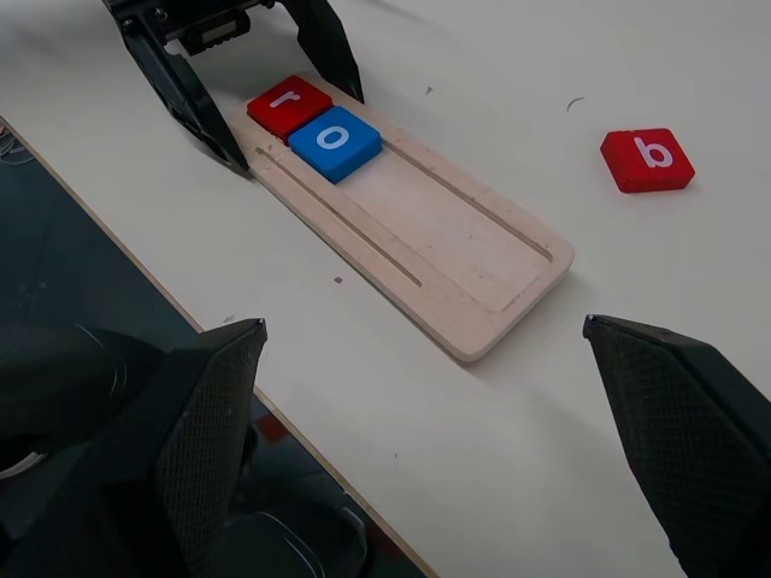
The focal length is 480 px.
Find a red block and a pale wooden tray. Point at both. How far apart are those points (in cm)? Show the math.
Red block: at (646, 161), depth ~ 20.7 cm
Pale wooden tray: at (464, 261), depth ~ 18.9 cm
Gap across the image ~ 9.5 cm
Depth gap = 20.7 - 18.9 = 1.8 cm
Straight-line distance = sqrt(gap across the image**2 + depth gap**2) = sqrt(9.5**2 + 1.8**2) = 9.7 cm
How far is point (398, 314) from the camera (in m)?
0.186
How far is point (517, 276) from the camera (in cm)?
18.4
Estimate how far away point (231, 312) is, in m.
0.190
